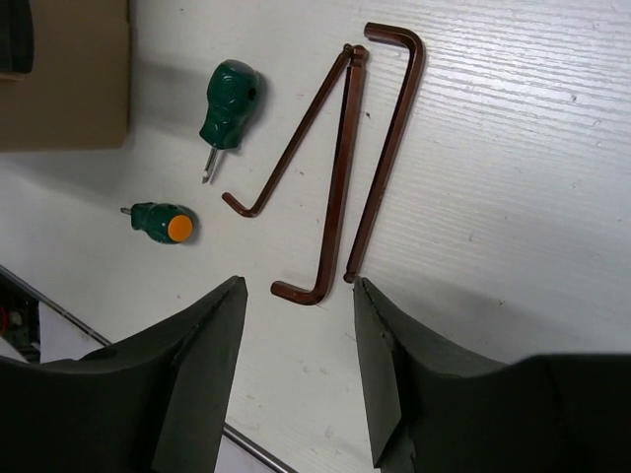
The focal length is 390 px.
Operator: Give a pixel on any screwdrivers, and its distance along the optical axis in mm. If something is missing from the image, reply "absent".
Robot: [158, 222], 312 mm
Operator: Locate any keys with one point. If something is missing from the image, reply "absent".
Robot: [340, 178]
